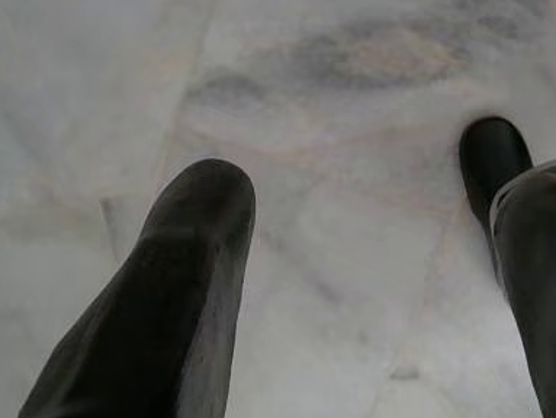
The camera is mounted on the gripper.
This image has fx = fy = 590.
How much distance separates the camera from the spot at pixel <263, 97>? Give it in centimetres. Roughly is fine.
It's about 63 cm away.
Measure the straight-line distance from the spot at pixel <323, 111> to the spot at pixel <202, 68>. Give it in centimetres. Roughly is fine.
Roughly 14 cm in a straight line.
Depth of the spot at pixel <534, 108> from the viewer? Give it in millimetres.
Estimated at 581 mm.
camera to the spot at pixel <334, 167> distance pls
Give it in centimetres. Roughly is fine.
About 63 cm.
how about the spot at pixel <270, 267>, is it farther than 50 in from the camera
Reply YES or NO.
NO
